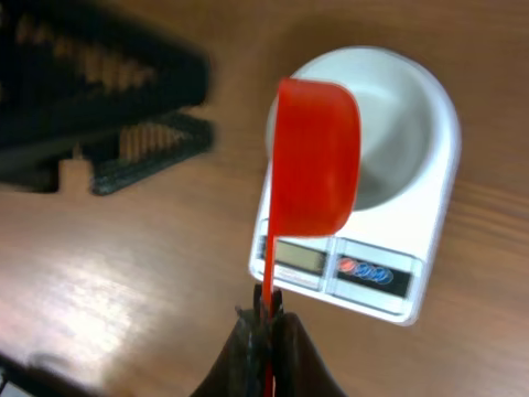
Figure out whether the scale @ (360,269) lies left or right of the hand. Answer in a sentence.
I'm going with right.
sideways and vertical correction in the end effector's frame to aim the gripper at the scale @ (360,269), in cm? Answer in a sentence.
It's 7.4 centimeters to the right and 11.9 centimeters down in the gripper's frame.
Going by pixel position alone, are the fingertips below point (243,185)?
Yes.
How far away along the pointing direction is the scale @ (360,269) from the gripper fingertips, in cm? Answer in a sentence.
That'd be 19.1 centimeters.
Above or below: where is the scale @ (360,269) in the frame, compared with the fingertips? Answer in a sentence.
In the frame, the scale @ (360,269) is above the fingertips.
